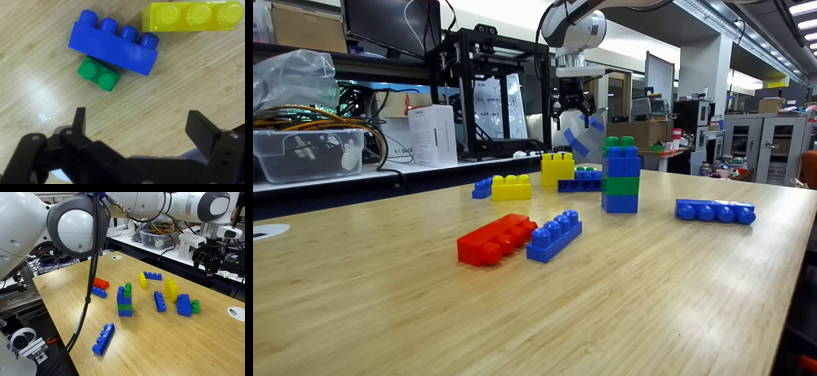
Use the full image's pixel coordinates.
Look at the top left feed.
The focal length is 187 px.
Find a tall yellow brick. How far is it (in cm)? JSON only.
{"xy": [195, 16], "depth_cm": 18.3}
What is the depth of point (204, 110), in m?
0.320
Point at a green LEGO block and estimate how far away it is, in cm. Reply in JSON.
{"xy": [98, 73], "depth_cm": 28.4}
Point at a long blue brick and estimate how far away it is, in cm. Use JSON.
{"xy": [113, 48], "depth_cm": 26.5}
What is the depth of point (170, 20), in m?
0.186
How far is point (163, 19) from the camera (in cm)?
18.7
